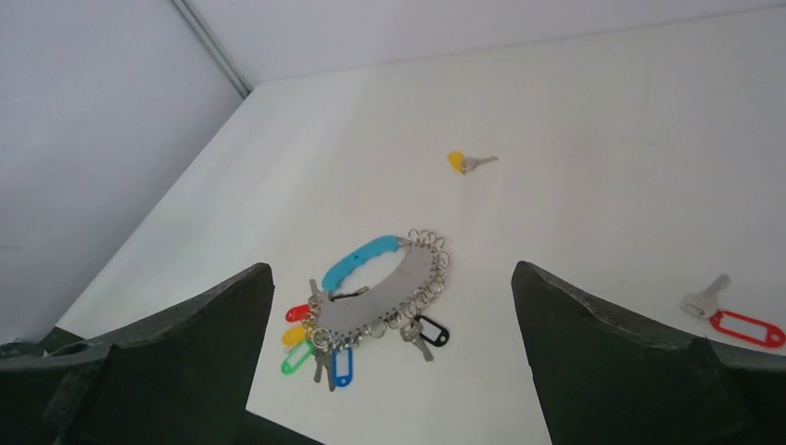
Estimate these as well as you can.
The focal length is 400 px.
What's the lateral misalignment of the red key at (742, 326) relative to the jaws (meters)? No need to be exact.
0.29 m right
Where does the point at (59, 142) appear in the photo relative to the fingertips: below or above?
Above
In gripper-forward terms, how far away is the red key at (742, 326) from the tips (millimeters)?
Approx. 57 mm
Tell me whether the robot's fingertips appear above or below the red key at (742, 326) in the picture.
Above
